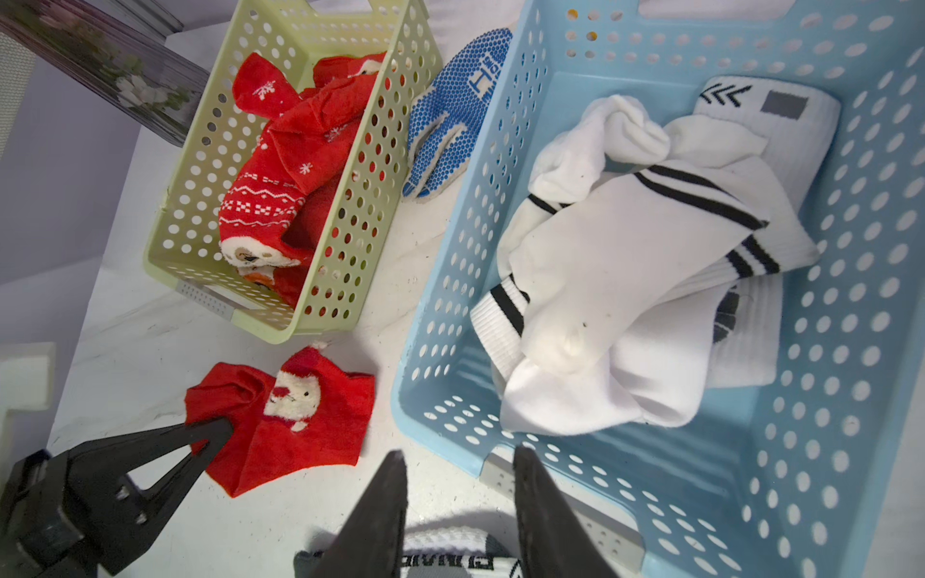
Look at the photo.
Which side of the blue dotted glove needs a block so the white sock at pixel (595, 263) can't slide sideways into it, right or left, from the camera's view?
Right
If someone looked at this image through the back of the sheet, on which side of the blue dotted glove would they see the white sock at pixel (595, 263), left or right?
Left
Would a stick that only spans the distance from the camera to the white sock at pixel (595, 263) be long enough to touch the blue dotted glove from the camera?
No
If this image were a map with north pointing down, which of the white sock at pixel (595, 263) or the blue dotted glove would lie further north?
The white sock
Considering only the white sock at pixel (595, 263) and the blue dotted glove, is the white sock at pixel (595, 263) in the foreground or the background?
The foreground
